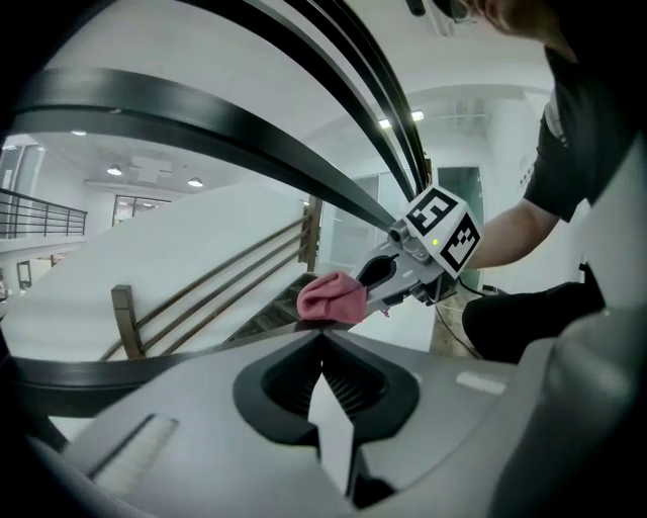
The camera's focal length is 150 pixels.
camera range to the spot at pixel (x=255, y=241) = 56.7 inches
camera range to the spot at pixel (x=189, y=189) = 168.5 inches
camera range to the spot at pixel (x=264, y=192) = 57.7 inches
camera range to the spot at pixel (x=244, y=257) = 53.8 inches
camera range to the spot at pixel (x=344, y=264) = 140.9 inches
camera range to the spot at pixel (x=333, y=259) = 149.4 inches
